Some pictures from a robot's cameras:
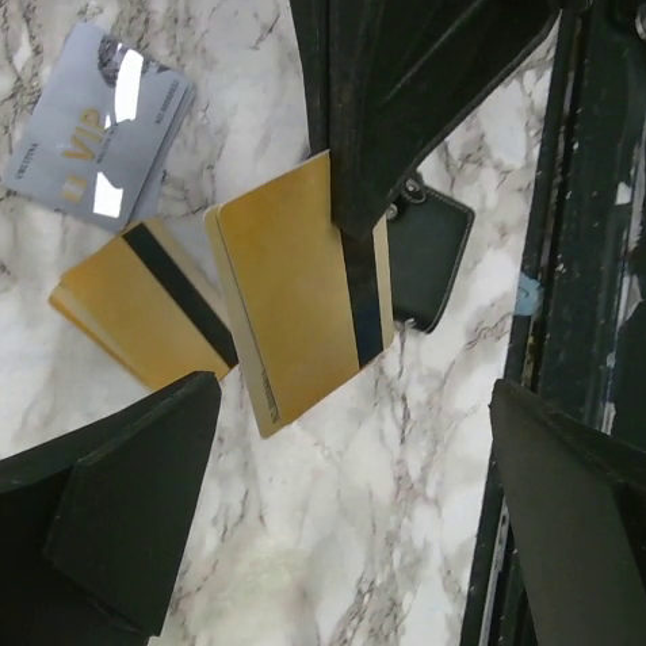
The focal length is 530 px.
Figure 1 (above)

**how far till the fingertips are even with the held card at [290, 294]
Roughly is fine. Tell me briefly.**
2 cm forward.

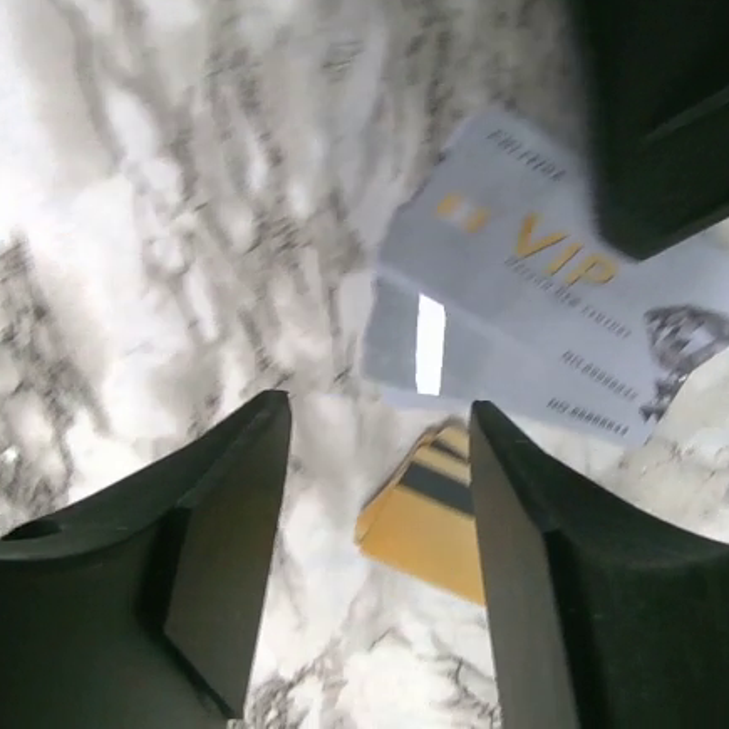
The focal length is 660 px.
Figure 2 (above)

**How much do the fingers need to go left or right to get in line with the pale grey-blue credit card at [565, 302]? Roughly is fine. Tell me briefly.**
Approximately 5 cm to the right.

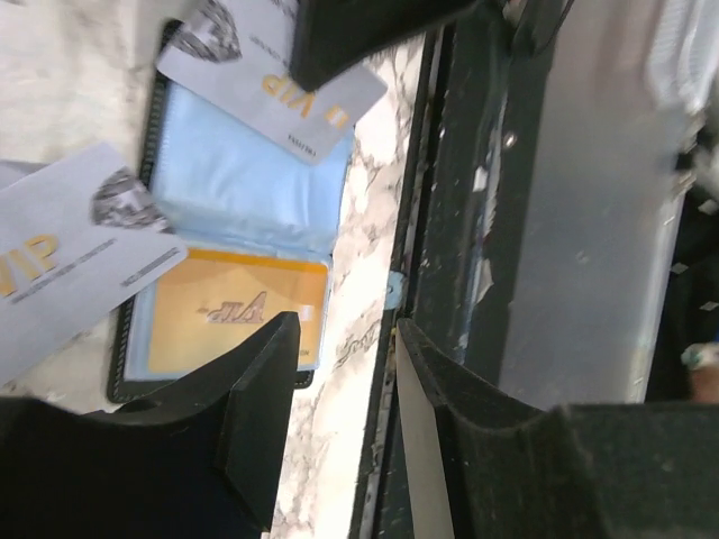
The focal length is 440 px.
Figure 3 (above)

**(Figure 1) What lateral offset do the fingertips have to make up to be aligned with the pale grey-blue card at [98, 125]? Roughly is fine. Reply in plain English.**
For the pale grey-blue card at [98, 125]: 12 cm to the left.

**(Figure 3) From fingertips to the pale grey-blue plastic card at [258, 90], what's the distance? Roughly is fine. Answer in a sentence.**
The gap is 11 cm.

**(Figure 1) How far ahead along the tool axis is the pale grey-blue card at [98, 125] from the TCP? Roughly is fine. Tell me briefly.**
15 cm from the fingertips.

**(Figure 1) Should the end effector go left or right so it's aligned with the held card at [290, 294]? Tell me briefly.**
Confirmed: left.

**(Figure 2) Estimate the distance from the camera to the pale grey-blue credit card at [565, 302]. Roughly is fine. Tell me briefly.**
18 cm from the camera.

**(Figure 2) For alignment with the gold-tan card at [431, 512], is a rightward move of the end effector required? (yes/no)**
yes

